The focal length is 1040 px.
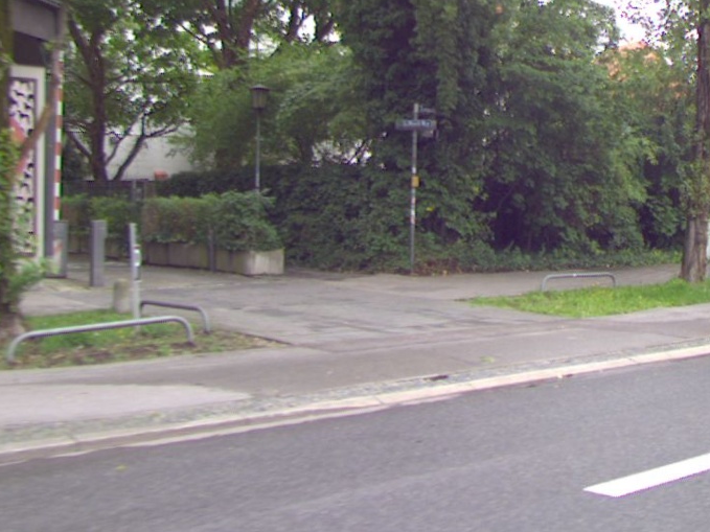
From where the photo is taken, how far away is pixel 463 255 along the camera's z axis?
2215 centimetres

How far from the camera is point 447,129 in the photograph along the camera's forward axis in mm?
21869

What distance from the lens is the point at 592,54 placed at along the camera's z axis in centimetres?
2429

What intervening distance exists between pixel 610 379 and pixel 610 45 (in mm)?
17686

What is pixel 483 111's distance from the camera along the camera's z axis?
2207 cm

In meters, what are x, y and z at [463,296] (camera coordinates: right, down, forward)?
(1.82, 0.48, 17.05)

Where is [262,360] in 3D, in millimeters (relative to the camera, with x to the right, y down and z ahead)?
(-871, 876, 10405)

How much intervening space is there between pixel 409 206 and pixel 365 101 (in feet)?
7.68

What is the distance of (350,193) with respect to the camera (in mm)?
22943

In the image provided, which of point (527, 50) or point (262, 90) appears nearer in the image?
point (527, 50)

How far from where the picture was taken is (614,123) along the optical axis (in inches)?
1023

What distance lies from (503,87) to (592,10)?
113 inches

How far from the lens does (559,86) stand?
2133cm

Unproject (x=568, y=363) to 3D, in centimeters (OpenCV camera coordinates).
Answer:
(219, 96, 1045)

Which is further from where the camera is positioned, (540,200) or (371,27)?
(540,200)

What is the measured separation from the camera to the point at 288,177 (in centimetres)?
2559

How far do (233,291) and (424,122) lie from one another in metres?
5.70

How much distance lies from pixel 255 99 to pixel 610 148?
8726mm

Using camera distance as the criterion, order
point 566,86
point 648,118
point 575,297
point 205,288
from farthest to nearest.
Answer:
1. point 648,118
2. point 566,86
3. point 205,288
4. point 575,297

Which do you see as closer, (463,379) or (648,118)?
(463,379)

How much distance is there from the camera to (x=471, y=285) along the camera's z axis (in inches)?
745

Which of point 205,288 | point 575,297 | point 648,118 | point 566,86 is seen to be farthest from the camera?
point 648,118

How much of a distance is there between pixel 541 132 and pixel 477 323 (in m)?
12.5
